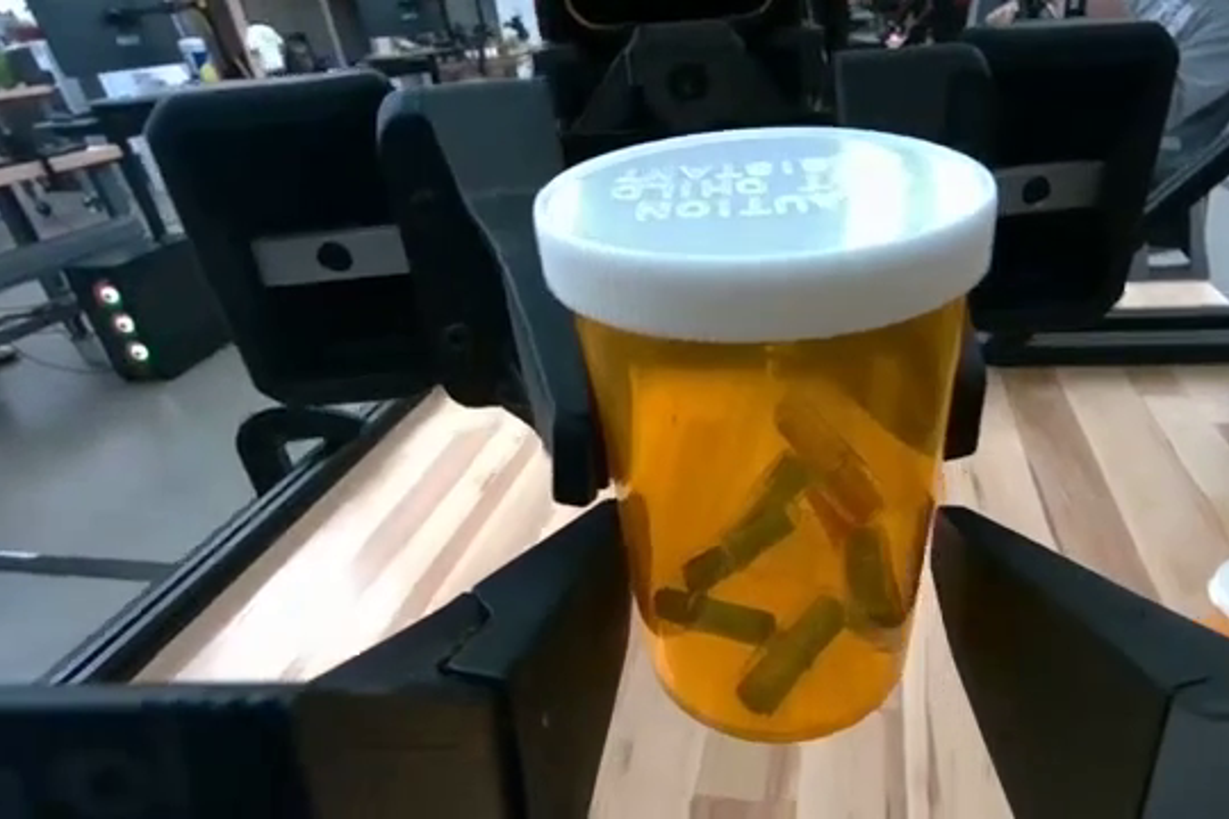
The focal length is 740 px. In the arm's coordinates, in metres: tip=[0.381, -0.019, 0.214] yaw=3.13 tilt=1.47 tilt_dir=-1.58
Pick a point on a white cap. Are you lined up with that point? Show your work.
White cap: at (765, 235)
Spot straight below the gripper: (796, 545)
Gap right in the picture ~ -0.003 m
Gap up in the picture ~ -0.021 m, after correcting for the viewing angle (in raw pixels, the point is above the landing spot)
Picture right, in the arm's axes = (cos(yaw), sin(yaw)) = (cos(3.13), sin(3.13)) = (-1.000, 0.012)
Picture up, in the arm's axes = (-sin(yaw), cos(yaw)) = (-0.012, -1.000)
Move = gap right * picture right + gap up * picture up = -0.003 * (-1.000, 0.012) + (-0.021) * (-0.012, -1.000) = (0.003, 0.021) m
New position = tip + move = (0.381, -0.019) + (0.003, 0.021) = (0.384, 0.002) m
Length of the move = sqrt(0.003**2 + 0.021**2) = 0.021 m
Lined up (within 0.02 m)? 0.021 >= 0.02, so no
